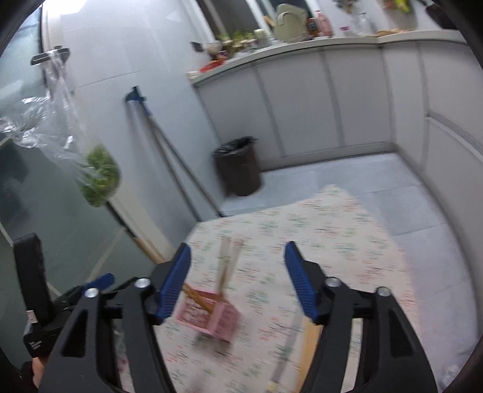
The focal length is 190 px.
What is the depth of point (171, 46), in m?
0.802
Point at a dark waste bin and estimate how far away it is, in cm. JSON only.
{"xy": [235, 158], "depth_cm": 100.8}
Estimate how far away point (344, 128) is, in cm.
96.1
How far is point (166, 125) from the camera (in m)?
0.781
